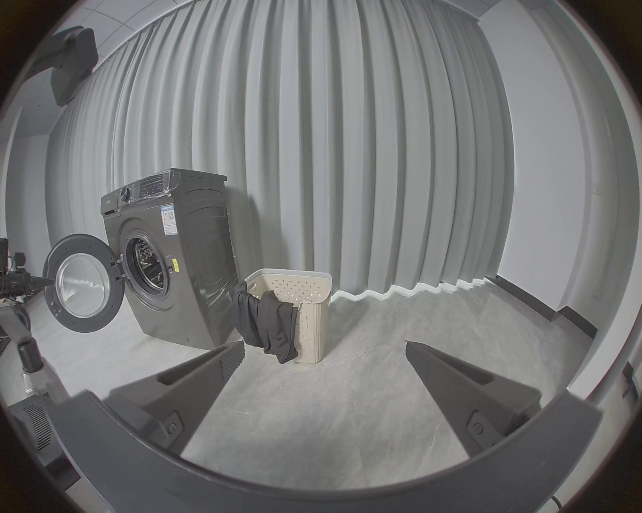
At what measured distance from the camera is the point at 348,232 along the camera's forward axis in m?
1.108

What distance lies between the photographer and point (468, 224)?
1048 millimetres

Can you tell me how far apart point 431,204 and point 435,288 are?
2.219ft

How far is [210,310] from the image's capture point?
0.695 m

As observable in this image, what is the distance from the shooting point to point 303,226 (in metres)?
1.069

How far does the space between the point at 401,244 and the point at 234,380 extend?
124.9 cm

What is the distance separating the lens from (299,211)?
103.0 cm

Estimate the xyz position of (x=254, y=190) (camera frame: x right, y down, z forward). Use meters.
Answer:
(-0.407, -0.405, 0.991)

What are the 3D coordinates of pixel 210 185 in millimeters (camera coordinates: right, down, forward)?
(-522, -333, 700)

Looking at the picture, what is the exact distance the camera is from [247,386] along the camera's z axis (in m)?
0.577

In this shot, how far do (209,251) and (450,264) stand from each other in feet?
5.331

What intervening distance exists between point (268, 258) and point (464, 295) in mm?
1552

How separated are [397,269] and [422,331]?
1.611ft

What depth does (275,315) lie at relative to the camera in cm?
58.5

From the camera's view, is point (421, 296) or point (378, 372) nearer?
point (378, 372)

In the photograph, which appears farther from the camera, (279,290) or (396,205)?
(396,205)

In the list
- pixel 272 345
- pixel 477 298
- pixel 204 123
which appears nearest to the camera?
pixel 272 345

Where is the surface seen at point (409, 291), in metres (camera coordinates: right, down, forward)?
(0.685, 0.273, 1.239)

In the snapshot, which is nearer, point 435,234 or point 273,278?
point 273,278

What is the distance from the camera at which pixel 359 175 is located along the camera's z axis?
0.979 m

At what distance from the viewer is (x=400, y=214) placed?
1.070 meters

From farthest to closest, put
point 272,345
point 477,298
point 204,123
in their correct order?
point 477,298 > point 204,123 > point 272,345

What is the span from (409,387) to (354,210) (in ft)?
3.190
